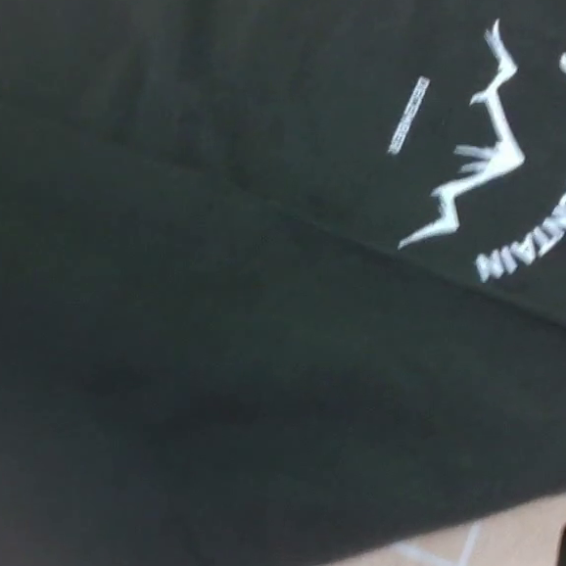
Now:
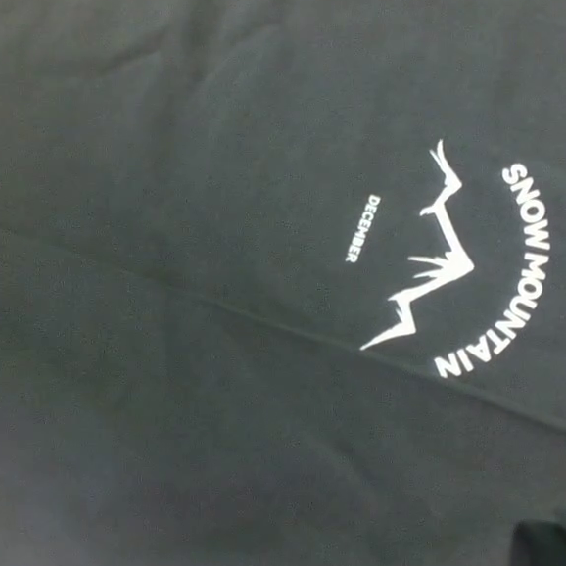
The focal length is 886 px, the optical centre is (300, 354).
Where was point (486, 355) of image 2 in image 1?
[530, 255]
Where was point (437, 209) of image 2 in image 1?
[489, 95]
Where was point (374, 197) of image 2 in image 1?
[423, 80]
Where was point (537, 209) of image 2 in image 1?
out of view
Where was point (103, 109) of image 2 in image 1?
out of view
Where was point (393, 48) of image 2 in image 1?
out of view
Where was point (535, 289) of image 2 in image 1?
out of view
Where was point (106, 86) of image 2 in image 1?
out of view
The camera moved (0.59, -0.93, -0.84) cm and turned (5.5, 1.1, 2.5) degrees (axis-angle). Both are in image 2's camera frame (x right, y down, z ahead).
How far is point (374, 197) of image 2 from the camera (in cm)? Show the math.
Match in image 1: (423, 80)
Lens distortion: small
With the camera's turn undone = (423, 80) rotated by (-5.5, -1.1, -2.5) degrees = (393, 167)
Disparity in y = 167 - 197 = -30 px
Pixels from centre = 167 - 354 = -187 px
Depth = (focal length · move down - pixels from centre · move ahead) / disparity = (886 · (-0.93) - (-187) · (-0.84)) / (-30) = (-823.98 - 157.08) / (-30) = -981.06 / (-30) = 32.7 cm
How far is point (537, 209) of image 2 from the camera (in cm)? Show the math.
Match in image 1: out of view, so can't triangulate
Estimated depth ≈ 33.1 cm
